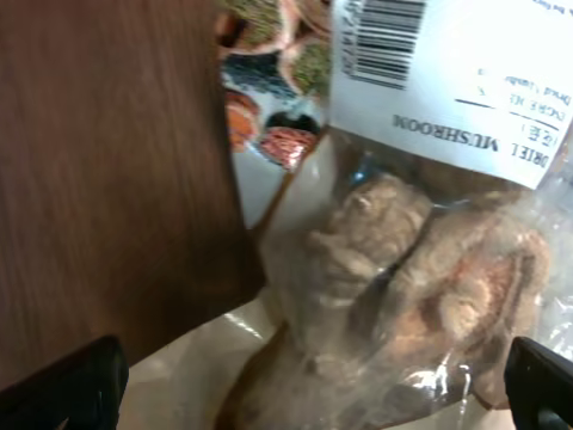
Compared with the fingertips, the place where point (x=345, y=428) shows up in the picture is lower.
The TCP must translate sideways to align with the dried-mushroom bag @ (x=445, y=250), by 28mm to the right.
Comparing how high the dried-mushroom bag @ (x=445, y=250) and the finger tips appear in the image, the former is higher.
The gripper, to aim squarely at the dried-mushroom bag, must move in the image up.
